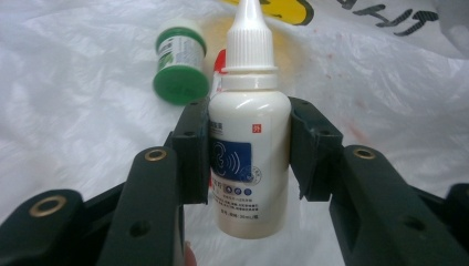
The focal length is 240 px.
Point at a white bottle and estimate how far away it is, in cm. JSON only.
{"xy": [249, 109], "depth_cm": 8.5}
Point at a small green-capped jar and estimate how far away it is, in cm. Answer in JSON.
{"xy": [179, 81], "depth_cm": 16.7}
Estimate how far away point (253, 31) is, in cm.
8.6
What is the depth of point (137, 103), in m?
0.183
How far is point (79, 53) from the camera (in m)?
0.204
